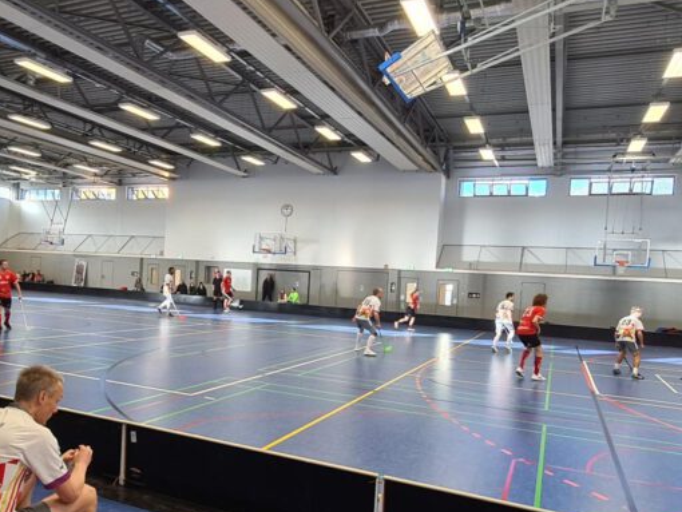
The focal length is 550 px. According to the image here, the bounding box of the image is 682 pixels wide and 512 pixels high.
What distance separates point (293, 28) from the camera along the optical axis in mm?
11056

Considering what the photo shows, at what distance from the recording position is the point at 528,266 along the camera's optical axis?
26878mm

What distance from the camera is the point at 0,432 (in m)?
2.66

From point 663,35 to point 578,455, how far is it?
1157cm

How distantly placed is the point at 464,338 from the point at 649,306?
8.90 m

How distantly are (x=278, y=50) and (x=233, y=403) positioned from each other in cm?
824

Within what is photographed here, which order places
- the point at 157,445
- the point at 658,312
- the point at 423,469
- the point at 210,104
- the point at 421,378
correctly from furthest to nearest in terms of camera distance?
1. the point at 658,312
2. the point at 210,104
3. the point at 421,378
4. the point at 423,469
5. the point at 157,445

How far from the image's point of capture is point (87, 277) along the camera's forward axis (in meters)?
35.7

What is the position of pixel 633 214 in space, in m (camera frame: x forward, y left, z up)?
(25.98, -12.87, 1.69)

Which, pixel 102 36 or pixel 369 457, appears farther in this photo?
pixel 102 36

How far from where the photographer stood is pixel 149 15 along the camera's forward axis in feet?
42.4

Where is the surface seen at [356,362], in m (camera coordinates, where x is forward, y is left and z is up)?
(13.57, -0.32, -2.71)

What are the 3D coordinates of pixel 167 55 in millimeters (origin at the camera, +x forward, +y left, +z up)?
(16115, 5109, 5743)

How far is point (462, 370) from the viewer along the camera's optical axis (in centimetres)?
1343

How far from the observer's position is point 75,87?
64.8 feet

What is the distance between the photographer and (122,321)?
65.1ft

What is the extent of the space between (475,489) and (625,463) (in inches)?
98.3

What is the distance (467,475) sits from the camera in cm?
593

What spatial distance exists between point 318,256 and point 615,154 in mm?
14294

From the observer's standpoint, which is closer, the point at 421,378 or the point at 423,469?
the point at 423,469

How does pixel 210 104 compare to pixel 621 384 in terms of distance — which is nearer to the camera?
pixel 621 384

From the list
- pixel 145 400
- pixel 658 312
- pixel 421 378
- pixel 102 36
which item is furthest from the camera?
pixel 658 312

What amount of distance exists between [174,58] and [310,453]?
13751mm
